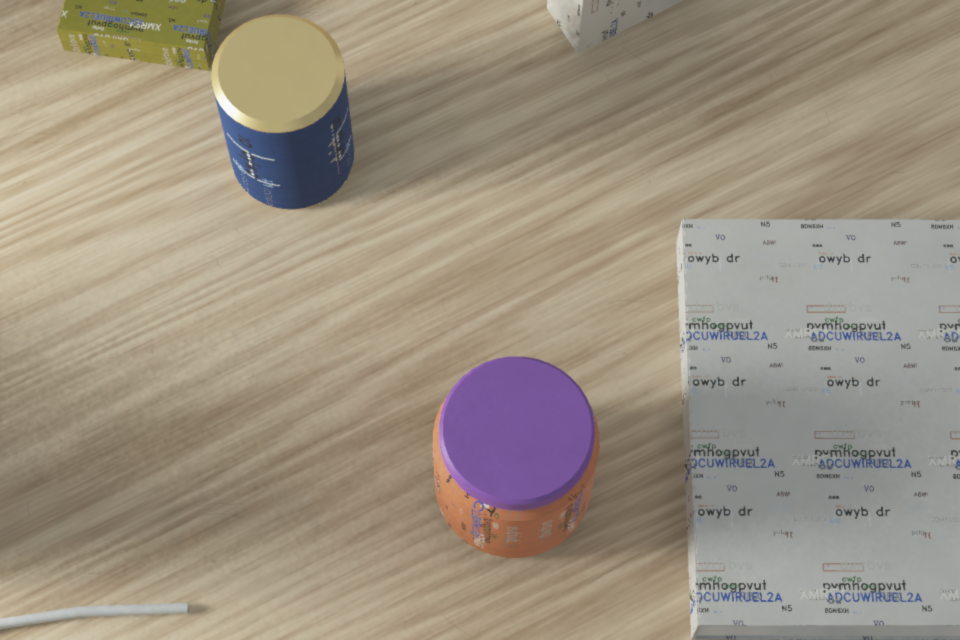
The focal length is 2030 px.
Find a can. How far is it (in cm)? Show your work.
Location: (284, 110)
Endpoints: (221, 120), (348, 104)
Apparent span = sqrt((348 - 221)**2 + (120 - 104)**2) = 128 px
Actual span ~ 7.1 cm
Depth = focal length * actual span / apparent span = 2030 * 7.1 / 128 = 112.6 cm
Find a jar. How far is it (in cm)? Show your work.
Location: (515, 456)
Endpoints: (433, 457), (597, 457)
Apparent span = 597 - 433 = 164 px
Actual span ~ 8.6 cm
Depth = focal length * actual span / apparent span = 2030 * 8.6 / 164 = 106.5 cm
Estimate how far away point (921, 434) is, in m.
1.129
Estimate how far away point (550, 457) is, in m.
1.054
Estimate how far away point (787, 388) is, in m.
1.139
